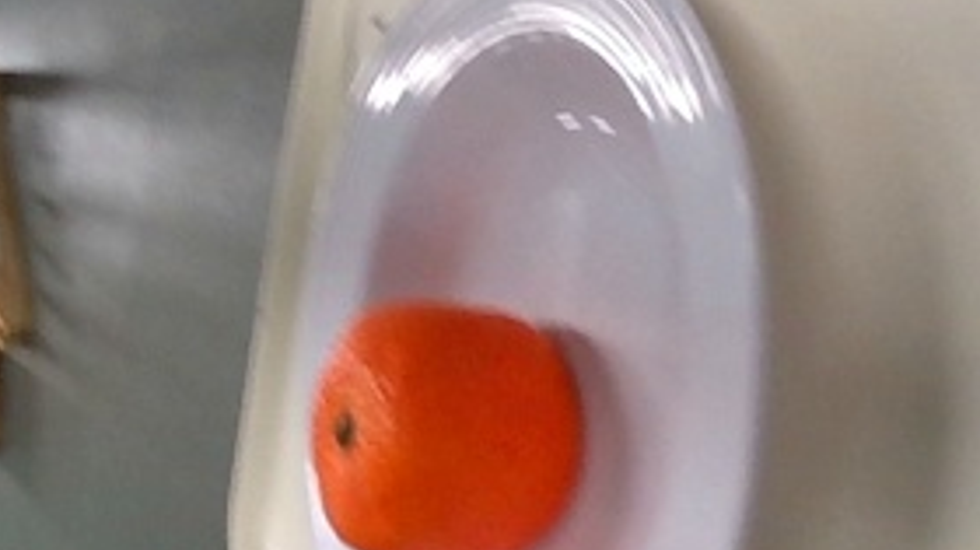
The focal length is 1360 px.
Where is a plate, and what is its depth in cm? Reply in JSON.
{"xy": [544, 166], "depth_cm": 38.6}
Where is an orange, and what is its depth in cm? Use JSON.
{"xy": [449, 429], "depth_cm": 32.6}
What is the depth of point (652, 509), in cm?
32.7
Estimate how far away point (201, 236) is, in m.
0.627
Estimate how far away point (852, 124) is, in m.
0.289
